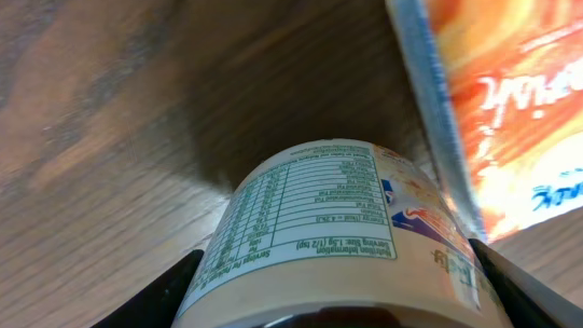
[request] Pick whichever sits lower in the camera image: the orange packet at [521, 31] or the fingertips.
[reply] The fingertips.
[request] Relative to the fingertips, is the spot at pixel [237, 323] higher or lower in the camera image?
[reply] Lower.
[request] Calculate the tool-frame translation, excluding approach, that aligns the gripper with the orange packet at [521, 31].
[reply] Right 54 mm / up 60 mm.
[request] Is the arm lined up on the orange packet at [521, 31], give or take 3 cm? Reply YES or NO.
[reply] NO.
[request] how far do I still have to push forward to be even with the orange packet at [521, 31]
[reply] 31 mm.
